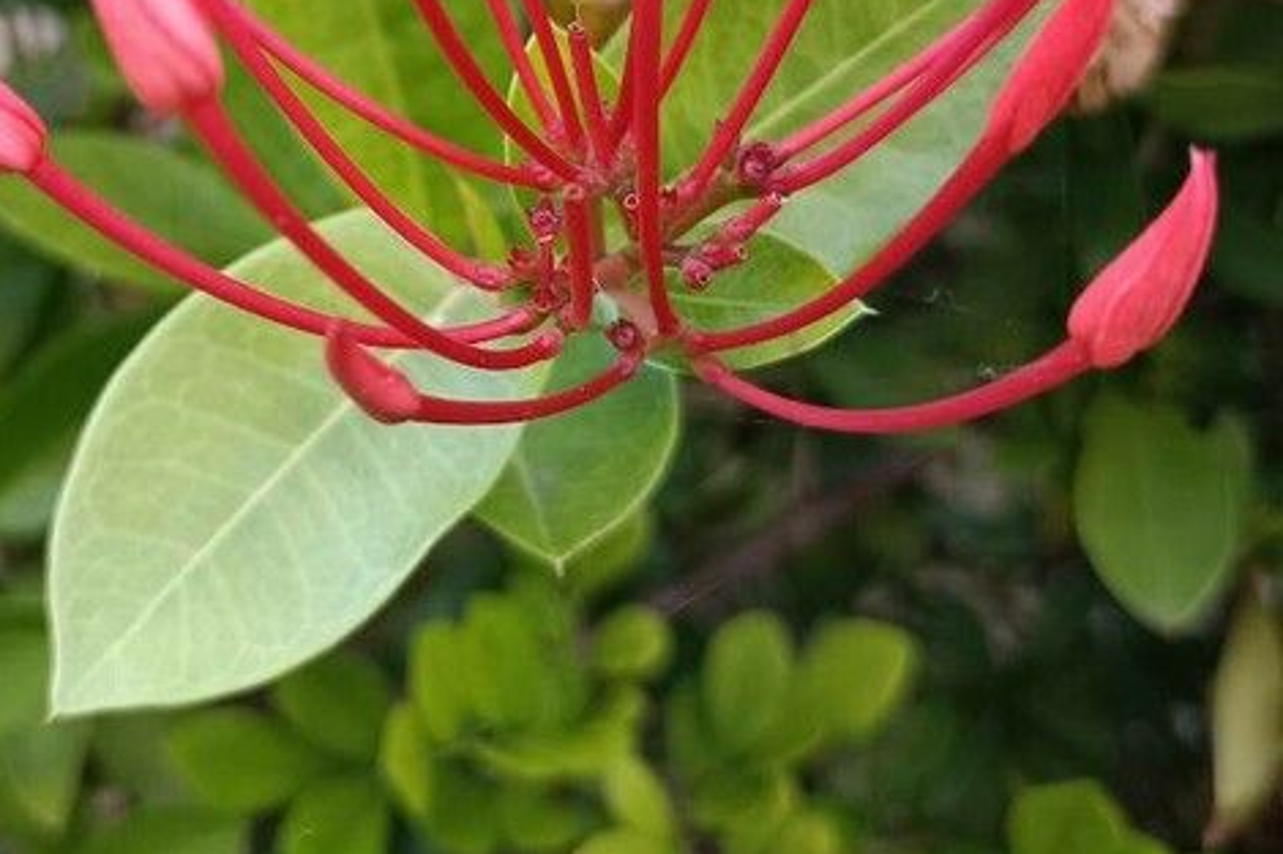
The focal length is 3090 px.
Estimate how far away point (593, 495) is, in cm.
19.0
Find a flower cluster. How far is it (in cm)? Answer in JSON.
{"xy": [558, 83], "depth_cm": 17.4}
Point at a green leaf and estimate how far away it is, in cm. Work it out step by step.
Position in the image: (252, 492)
Endpoints: (55, 705), (449, 285)
Apparent size = √((449 - 55)² + (705 - 285)²) = 576 px
Actual size ≈ 3.5 cm
Depth = focal length × actual size / apparent size = 3090 × 3.5 / 576 = 18.8 cm
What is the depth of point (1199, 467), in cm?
24.8
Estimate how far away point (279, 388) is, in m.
0.191
